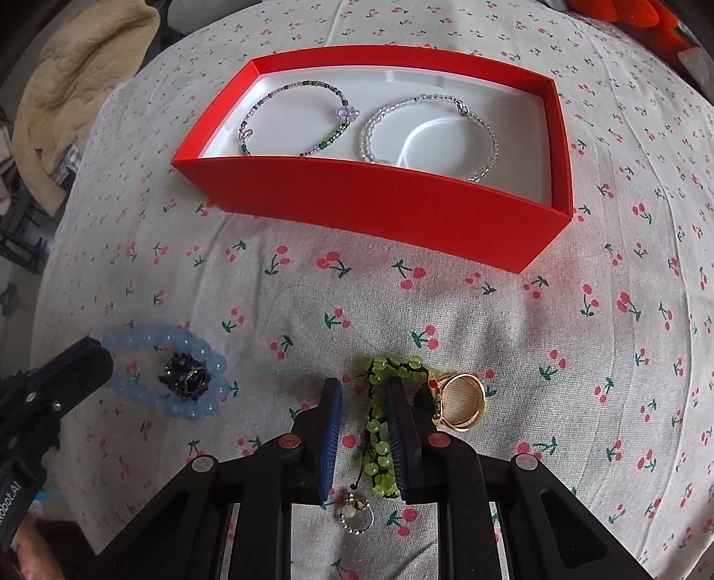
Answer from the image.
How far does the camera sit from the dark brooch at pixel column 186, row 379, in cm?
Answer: 12.5
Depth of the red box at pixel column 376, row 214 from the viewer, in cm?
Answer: 11.5
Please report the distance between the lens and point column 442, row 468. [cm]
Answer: 6.3
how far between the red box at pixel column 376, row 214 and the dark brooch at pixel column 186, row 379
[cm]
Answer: 12.4
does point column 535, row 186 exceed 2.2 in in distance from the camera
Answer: yes
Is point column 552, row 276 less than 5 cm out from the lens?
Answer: no
